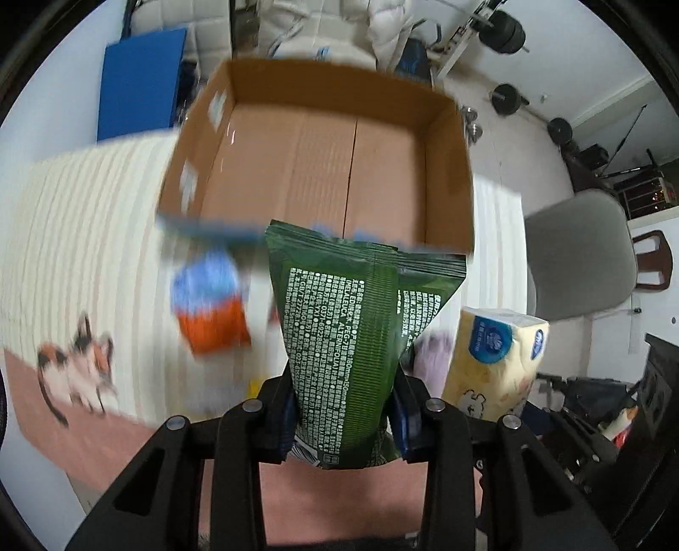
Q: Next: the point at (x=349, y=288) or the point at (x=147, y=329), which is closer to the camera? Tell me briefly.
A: The closer one is the point at (x=349, y=288).
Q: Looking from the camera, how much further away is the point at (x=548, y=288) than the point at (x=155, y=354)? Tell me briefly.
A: The gap is 42.7 cm.
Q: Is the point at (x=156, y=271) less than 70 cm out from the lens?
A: Yes.
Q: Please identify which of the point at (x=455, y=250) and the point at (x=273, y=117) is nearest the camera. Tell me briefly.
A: That's the point at (x=455, y=250).
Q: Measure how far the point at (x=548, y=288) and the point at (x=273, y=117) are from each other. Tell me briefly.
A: Looks like 96.7 cm.
